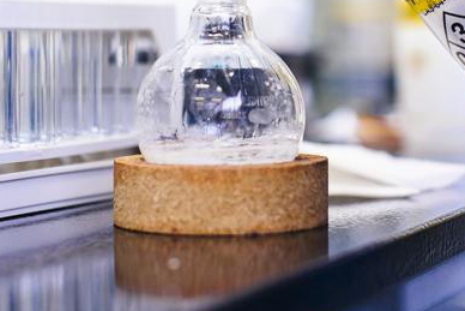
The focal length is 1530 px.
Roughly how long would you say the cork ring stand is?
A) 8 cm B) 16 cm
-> A
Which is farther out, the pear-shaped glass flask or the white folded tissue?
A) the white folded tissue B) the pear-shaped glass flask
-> A
